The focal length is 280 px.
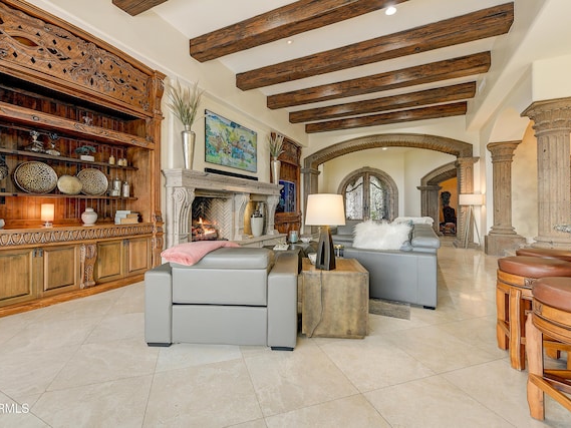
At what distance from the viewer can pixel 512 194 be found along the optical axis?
622 centimetres

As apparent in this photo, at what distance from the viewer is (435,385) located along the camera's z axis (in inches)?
61.1

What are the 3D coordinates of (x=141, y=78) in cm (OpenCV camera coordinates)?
(-187, -177, 359)

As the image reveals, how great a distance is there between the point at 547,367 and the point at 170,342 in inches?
96.6

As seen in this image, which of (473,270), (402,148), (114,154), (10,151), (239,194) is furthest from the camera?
(402,148)

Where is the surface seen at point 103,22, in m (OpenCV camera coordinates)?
(-2.01, -2.12, 3.03)

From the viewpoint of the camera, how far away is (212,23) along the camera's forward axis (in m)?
3.80

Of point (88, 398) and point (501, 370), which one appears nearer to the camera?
point (88, 398)

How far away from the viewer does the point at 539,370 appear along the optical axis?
4.35ft

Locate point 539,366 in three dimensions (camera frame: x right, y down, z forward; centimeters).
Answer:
(118, 71, 133)

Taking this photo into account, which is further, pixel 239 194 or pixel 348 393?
pixel 239 194

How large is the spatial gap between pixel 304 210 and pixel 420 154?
4783 mm

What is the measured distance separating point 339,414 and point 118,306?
2396mm

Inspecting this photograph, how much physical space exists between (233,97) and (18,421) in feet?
16.3

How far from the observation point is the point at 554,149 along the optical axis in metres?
3.73

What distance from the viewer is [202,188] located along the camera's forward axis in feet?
14.4

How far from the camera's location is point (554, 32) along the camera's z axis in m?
2.94

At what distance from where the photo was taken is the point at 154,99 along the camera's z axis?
3727 mm

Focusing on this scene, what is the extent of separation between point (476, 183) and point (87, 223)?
309 inches

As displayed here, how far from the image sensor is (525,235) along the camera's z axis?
618 cm

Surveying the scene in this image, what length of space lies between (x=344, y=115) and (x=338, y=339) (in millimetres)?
5814

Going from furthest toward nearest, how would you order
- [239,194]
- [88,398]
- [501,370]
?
[239,194], [501,370], [88,398]

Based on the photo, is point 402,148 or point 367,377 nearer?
point 367,377
